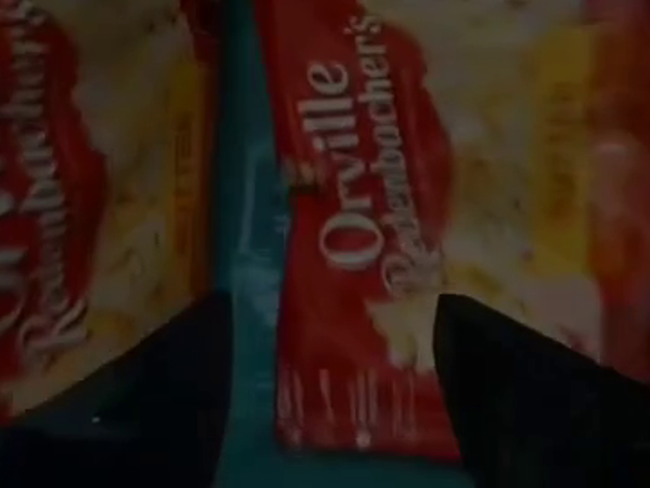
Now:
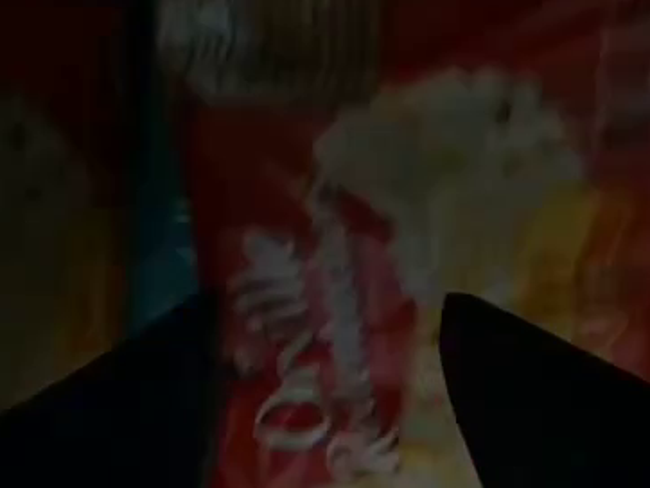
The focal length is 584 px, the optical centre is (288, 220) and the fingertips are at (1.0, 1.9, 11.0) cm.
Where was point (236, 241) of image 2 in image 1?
[301, 74]
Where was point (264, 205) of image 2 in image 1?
[322, 44]
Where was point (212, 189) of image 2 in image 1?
[282, 31]
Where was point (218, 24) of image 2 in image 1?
out of view
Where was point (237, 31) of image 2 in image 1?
out of view
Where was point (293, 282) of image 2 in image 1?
[348, 113]
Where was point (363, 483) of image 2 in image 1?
[414, 299]
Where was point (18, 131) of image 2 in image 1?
out of view
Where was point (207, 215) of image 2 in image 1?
[277, 52]
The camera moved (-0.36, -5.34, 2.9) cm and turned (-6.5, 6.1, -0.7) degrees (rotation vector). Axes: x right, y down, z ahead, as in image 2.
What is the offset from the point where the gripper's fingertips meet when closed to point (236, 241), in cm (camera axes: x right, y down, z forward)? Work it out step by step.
Match in image 1: (301, 74)
Lens distortion: small
Corrected for the turn = (301, 74) rotated by (6.5, -6.1, 0.7) degrees = (240, 0)
Disparity in y = 0 - 241 = -241 px
Pixels from centre = 0 - 220 = -220 px
Depth = (focal length × move down - pixels from centre × move ahead) / disparity = (584 × (-5.34) - (-220) × 2.9) / (-241) = (-3118.56 - (-638)) / (-241) = -2480.56 / (-241) = 10.3 cm
Right of the camera = (x - centre x) × depth / focal length = (236 - 288) × 10.3 / 584 = -0.9 cm
Down from the camera = (y - centre y) × depth / focal length = (241 - 220) × 10.3 / 584 = 0.4 cm
Offset = (right, down, depth) - fingertips = (-0.9, 0.4, 10.3) - (1.0, 1.9, 11.0) = (-1.9, -1.5, -0.7) cm
Is that point where the fingertips would close? maybe
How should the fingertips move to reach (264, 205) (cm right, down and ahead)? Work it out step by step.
Match in image 1: (322, 44)
Lens distortion: small
Corrected for the turn = (322, 44) rotated by (6.5, -6.1, 0.7) degrees = (262, -31)
Disparity in y = -31 - 205 = -236 px
Pixels from centre = -31 - 220 = -251 px
Depth = (focal length × move down - pixels from centre × move ahead) / disparity = (584 × (-5.34) - (-251) × 2.9) / (-236) = (-3118.56 - (-727.9)) / (-236) = -2390.66 / (-236) = 10.1 cm
Right of the camera = (x - centre x) × depth / focal length = (264 - 288) × 10.1 / 584 = -0.4 cm
Down from the camera = (y - centre y) × depth / focal length = (205 - 220) × 10.1 / 584 = -0.3 cm
Offset = (right, down, depth) - fingertips = (-0.4, -0.3, 10.1) - (1.0, 1.9, 11.0) = (-1.4, -2.2, -0.9) cm
Is that point where the fingertips would close? no
